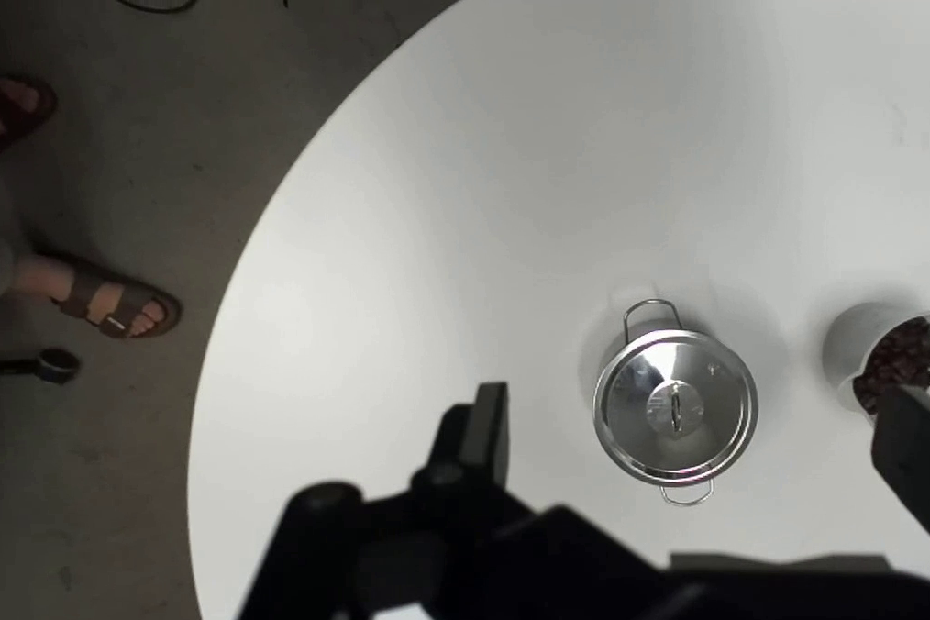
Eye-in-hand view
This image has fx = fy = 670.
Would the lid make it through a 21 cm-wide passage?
Yes.
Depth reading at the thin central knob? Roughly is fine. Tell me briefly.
Depth: 42 cm.
